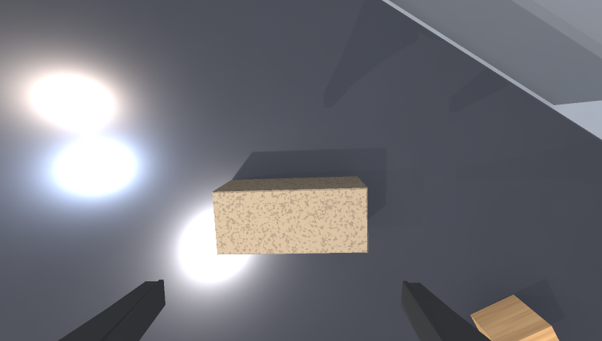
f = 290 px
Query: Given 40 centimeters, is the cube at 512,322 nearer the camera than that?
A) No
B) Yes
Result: B
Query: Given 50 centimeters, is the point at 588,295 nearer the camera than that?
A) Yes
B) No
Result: A
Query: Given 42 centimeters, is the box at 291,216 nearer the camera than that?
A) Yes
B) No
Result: A
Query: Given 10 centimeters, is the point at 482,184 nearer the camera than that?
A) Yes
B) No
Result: B
